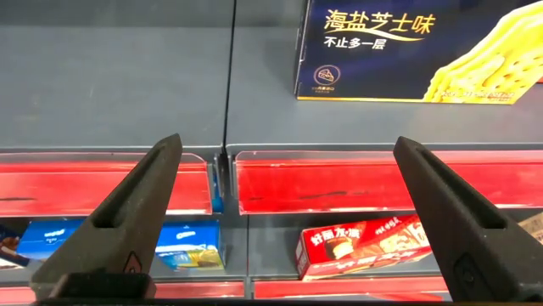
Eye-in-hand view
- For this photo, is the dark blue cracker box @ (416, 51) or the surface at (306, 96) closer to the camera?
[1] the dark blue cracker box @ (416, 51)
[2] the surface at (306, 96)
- 1
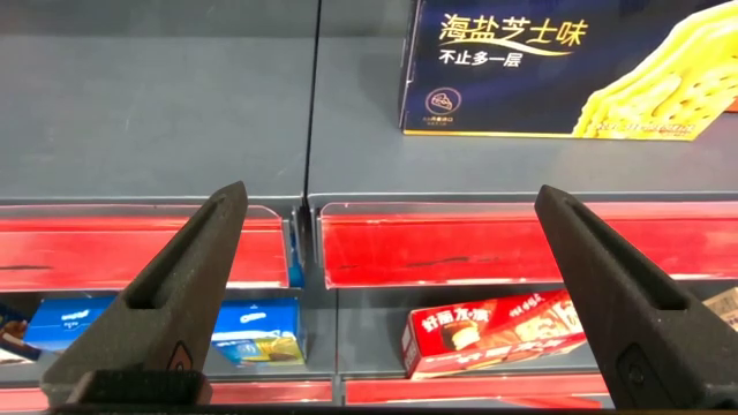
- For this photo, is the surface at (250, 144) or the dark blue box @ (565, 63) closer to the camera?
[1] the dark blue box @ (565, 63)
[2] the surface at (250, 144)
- 1
